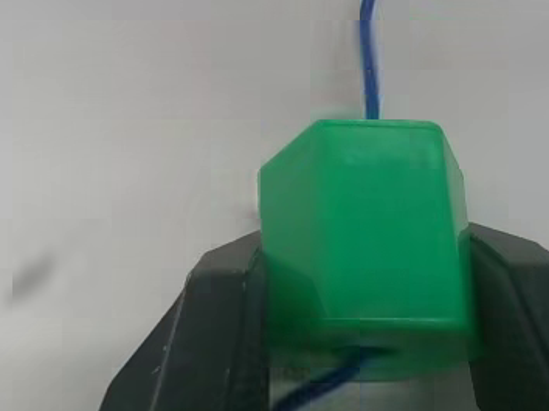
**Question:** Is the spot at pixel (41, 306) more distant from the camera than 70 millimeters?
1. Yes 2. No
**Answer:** 1

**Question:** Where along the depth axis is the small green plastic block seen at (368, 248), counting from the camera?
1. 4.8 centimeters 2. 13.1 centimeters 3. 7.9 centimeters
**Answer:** 3

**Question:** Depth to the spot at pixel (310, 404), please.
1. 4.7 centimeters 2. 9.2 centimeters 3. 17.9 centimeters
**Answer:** 2

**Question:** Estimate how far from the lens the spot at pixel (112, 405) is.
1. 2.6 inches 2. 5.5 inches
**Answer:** 1

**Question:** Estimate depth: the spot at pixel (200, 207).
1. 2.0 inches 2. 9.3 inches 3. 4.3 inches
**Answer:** 3

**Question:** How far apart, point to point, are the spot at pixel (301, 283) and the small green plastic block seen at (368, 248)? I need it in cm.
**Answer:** 1.0 centimeters

